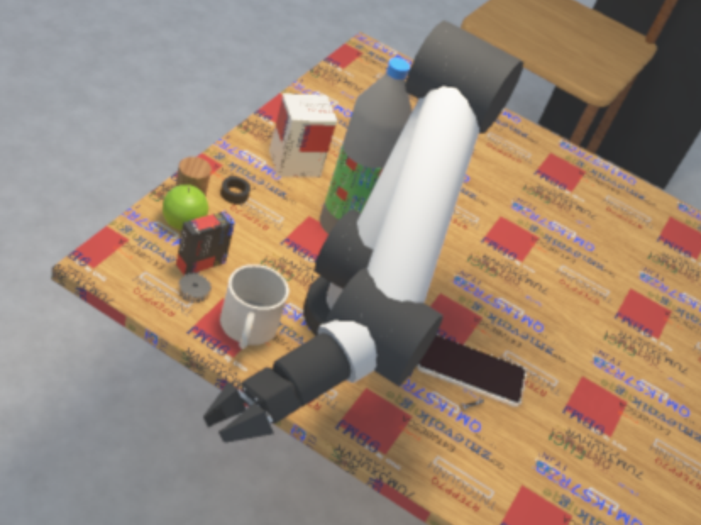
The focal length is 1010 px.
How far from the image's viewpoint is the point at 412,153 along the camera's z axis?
1.277 meters

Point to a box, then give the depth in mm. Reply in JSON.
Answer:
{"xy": [205, 243], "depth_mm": 1445}

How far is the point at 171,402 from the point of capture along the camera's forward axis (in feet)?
7.022

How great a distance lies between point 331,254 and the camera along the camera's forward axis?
1375 millimetres

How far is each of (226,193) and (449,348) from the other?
0.430m

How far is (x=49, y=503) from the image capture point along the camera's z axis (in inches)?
74.81

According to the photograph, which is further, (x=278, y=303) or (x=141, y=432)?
(x=141, y=432)

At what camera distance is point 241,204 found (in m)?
1.614

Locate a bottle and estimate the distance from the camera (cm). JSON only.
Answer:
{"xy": [368, 143], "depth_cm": 148.0}

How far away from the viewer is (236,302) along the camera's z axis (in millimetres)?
1367

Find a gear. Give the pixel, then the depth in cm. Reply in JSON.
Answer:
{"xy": [193, 288], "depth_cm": 144.1}

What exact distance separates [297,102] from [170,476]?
83.2cm

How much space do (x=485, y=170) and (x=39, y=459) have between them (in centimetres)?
103.0

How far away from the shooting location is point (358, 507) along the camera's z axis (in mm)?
2074

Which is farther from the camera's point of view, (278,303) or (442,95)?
(278,303)

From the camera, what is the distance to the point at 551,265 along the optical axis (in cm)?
170.1

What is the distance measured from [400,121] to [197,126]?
1467 mm

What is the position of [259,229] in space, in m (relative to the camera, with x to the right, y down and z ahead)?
(-0.143, -0.052, 1.584)

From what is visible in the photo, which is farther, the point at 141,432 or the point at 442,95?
the point at 141,432

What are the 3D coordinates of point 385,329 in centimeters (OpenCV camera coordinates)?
(4.1, 8.0, 121.0)

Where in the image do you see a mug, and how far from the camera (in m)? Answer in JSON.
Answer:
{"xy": [256, 293], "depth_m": 1.455}
